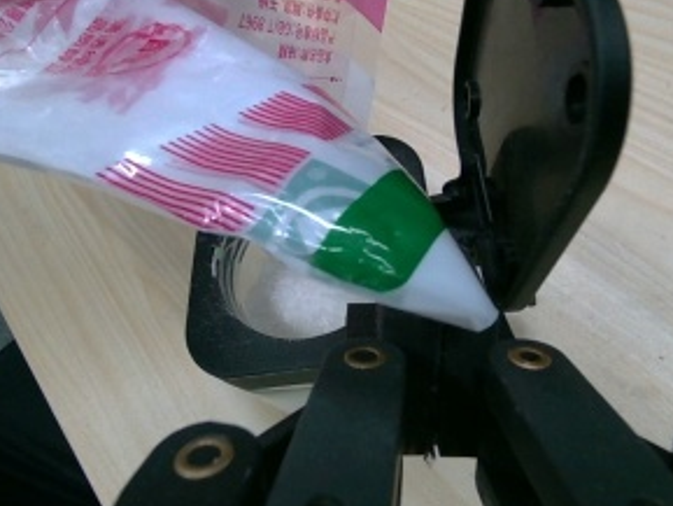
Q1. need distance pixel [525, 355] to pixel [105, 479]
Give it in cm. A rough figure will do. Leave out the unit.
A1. 21

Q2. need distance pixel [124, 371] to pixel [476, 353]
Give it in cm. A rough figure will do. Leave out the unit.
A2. 21

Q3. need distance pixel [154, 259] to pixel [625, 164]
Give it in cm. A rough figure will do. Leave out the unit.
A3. 24

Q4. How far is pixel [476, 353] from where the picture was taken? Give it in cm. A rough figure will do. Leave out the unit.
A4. 8

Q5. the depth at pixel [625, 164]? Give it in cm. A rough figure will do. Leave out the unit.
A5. 22

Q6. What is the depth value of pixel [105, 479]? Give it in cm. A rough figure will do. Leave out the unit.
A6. 22

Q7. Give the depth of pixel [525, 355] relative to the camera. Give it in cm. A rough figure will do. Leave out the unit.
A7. 7

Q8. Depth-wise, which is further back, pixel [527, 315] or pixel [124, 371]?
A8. pixel [124, 371]

